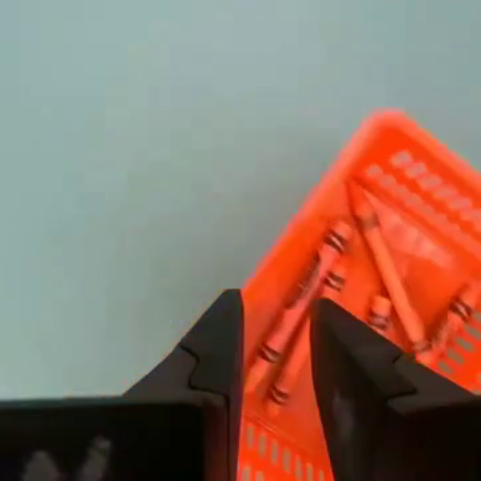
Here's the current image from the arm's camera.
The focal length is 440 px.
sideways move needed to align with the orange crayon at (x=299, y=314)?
0.016m to the right

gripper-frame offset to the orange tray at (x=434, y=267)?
0.078m to the right, then 0.026m down, then 0.085m forward

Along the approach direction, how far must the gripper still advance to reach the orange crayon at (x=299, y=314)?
About 0.073m

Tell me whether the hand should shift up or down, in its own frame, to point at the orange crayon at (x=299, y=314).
Down

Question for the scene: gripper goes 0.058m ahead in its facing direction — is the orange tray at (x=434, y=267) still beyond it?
Yes

